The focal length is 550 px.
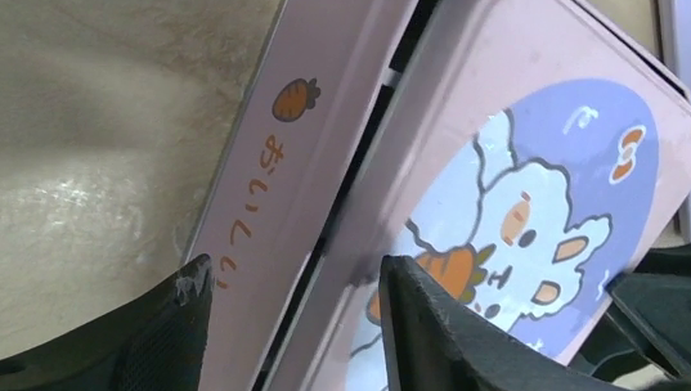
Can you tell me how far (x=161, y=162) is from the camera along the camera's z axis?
17.7cm

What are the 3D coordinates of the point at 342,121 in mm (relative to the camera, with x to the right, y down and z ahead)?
(-1, -19, 143)

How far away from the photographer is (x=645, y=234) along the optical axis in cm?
25.3

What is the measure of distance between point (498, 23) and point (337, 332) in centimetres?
9.3

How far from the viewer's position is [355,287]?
152 millimetres

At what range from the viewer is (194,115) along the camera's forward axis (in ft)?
0.577

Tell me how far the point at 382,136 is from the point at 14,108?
9.9 centimetres

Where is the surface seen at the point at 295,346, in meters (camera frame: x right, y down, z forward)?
(-0.014, 0.043, 0.159)

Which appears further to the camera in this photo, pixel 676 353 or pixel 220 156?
pixel 676 353

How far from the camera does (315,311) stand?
15.5 centimetres

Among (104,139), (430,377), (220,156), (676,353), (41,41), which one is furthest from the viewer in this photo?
(676,353)

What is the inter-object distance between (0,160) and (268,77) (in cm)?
7.9

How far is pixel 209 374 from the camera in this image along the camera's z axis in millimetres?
171

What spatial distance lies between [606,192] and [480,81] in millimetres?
100

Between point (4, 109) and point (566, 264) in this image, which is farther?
point (566, 264)

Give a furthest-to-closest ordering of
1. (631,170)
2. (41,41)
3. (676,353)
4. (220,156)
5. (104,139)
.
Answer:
(676,353), (631,170), (220,156), (104,139), (41,41)

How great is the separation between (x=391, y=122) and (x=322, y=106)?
0.064 ft

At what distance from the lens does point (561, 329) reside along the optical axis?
0.842 feet

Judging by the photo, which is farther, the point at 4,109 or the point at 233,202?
the point at 233,202

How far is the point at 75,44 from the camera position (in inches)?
5.79

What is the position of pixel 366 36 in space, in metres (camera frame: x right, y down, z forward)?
(0.005, -0.041, 0.140)

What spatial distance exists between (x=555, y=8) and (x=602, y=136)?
0.063 metres

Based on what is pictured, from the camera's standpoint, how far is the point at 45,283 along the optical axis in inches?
6.79
